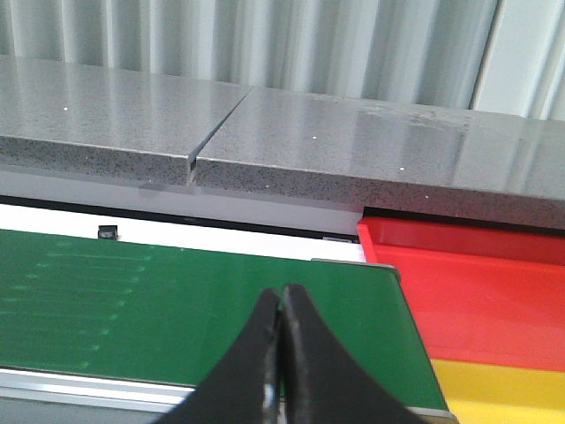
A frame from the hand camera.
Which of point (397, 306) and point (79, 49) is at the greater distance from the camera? point (79, 49)
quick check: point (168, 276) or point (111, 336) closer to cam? point (111, 336)
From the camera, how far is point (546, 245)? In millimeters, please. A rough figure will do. 548
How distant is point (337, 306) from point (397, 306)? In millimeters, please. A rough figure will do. 48
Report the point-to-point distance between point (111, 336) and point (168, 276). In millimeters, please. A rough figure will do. 71
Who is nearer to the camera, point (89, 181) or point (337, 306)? point (337, 306)
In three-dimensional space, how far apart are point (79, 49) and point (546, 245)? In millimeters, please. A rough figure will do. 1002
